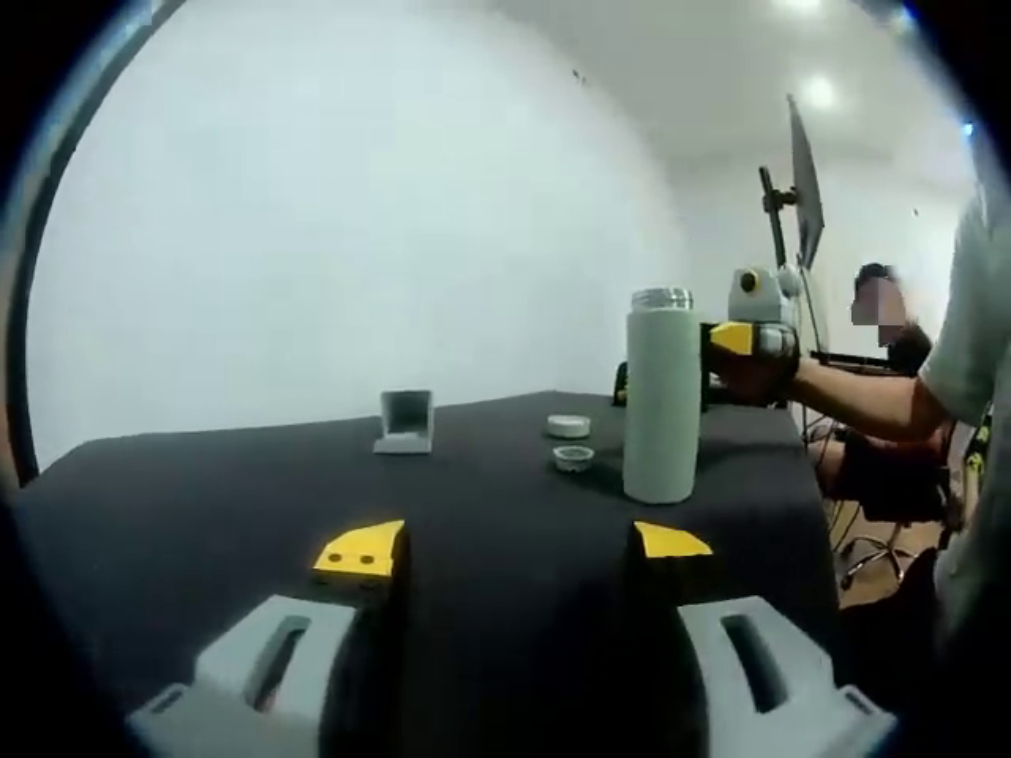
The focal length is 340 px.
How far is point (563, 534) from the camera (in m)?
0.194
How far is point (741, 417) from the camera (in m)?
0.536
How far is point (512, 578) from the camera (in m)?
0.148
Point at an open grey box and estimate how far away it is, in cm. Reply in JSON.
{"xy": [405, 422], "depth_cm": 42.5}
